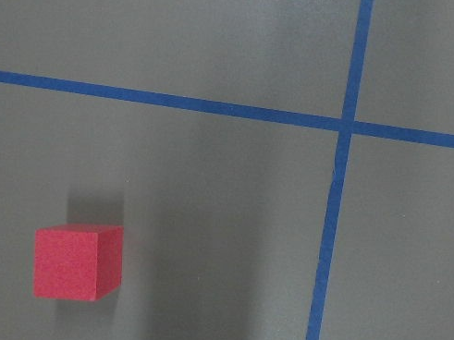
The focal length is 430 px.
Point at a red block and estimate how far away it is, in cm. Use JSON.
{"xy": [78, 257], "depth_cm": 30.8}
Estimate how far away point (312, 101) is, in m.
0.34
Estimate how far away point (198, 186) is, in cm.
35.5
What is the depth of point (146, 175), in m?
0.36
